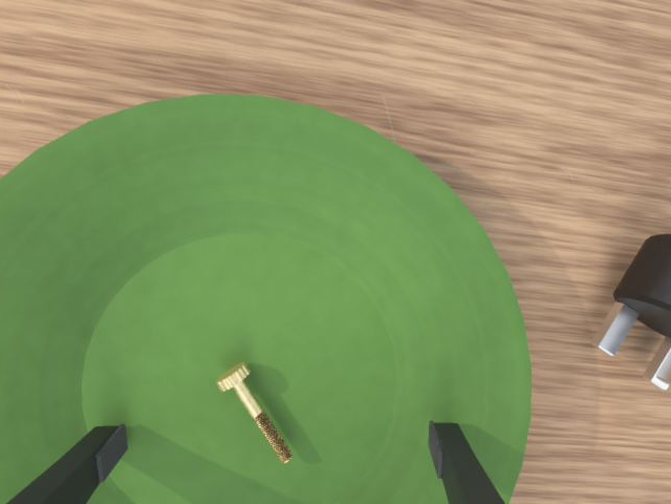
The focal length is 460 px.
In the actual world, the bolt seen at (x=254, y=407) is how far from the spot at (x=644, y=434)? Round it. Don't use digits.
Thirteen centimetres
How far does the camera sit from the bolt seen at (x=254, y=407)? Round it. Don't use digits.
Thirteen centimetres
What's the range from the camera to the plate seen at (x=204, y=288)? Round it. Don't use digits.
Fourteen centimetres
Is the spot at (x=447, y=123) farther from the camera than the spot at (x=287, y=147)?
Yes
How far away from the viewer does the spot at (x=352, y=396) sit? Round it. Don't use digits.
Fourteen centimetres
Judge whether the spot at (x=644, y=434) lies more than 28 centimetres away from the camera.
No
